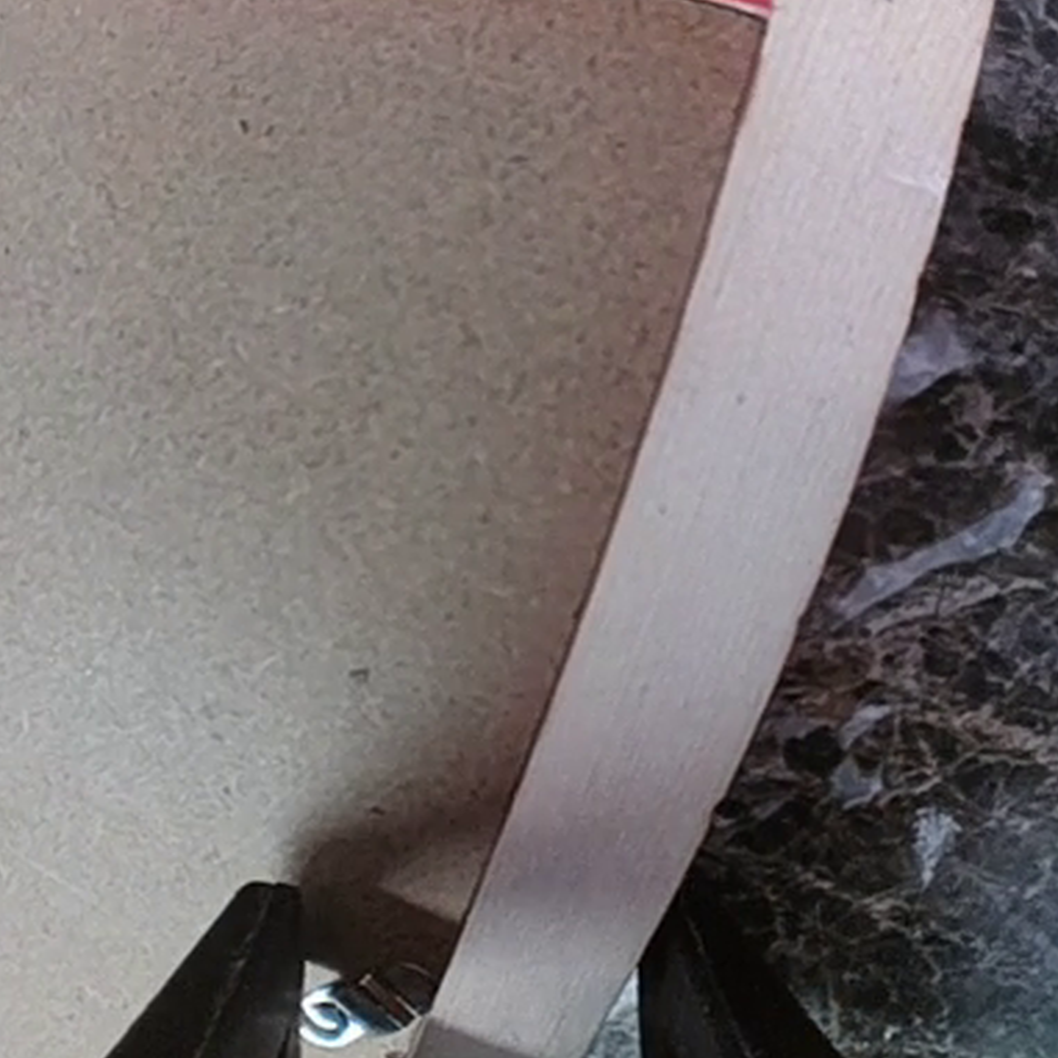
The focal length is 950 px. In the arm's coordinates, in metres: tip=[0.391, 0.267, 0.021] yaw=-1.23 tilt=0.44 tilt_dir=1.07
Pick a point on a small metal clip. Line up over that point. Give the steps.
Small metal clip: pixel (373, 1009)
Where the gripper would land: (472, 926)
Gap right in the image: about -0.011 m
Gap up in the image: about -0.013 m
Image right, in the arm's axes = (cos(yaw), sin(yaw)) = (cos(-1.23), sin(-1.23)) = (0.334, -0.942)
Image up, in the arm's axes = (-sin(yaw), cos(yaw)) = (0.942, 0.334)
Move = gap right * image right + gap up * image up = -0.011 * (0.334, -0.942) + (-0.013) * (0.942, 0.334) = (-0.016, 0.006) m
Goal = tip + move = (0.391, 0.267) + (-0.016, 0.006) = (0.375, 0.273) m
Distance to move = sqrt((-0.016)^2 + 0.006^2) = 0.017 m
Lined up before the move (within 0.02 m)? 0.017 < 0.02, so yes
